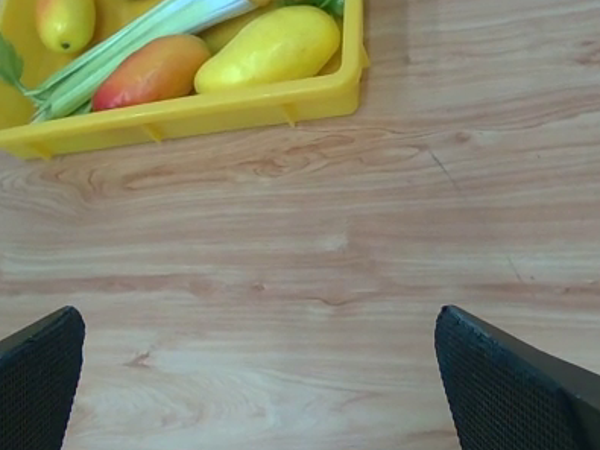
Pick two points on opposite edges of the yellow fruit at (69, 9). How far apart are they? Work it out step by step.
Actual size ≈ 5.5 cm
Edges: (37, 9), (94, 9)
Apparent size = 94 − 37 = 57 px
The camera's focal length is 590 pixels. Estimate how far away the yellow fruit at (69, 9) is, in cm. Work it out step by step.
Distance = focal length × actual size / apparent size = 590 × 5.5 / 57 = 56.9 cm
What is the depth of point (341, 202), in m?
0.438
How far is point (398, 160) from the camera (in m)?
0.432
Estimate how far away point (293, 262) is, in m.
0.437
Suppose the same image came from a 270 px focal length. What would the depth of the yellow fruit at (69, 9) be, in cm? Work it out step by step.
Distance = focal length × actual size / apparent size = 270 × 5.5 / 57 = 26.1 cm
